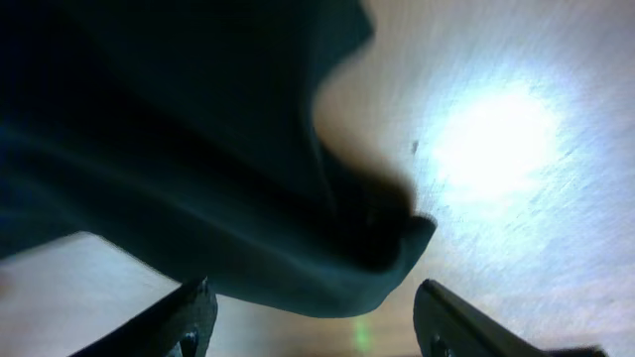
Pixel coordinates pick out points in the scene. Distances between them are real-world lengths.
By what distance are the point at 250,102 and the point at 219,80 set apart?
16mm

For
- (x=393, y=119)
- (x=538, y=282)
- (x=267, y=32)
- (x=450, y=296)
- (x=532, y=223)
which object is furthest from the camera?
(x=538, y=282)

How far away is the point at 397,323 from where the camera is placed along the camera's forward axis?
244 mm

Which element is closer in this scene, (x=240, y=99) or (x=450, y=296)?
(x=450, y=296)

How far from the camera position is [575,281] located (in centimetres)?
21.5

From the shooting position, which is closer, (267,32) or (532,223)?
(267,32)

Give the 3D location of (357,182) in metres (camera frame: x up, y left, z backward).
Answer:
(-0.003, -0.023, -0.170)

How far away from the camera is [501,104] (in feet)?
0.48

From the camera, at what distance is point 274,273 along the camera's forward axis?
8.20 inches

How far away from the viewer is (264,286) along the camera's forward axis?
217 millimetres

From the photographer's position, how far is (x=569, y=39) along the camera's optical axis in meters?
0.13

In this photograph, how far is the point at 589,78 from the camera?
5.43 inches

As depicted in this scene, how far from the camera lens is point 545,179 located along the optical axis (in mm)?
168

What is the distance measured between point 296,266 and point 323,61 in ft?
0.40

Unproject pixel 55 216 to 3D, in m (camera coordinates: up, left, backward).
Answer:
(-0.023, 0.149, -0.183)

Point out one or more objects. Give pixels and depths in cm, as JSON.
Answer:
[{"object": "shirt", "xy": [228, 198], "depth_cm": 17.0}]

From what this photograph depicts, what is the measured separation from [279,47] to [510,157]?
124 mm
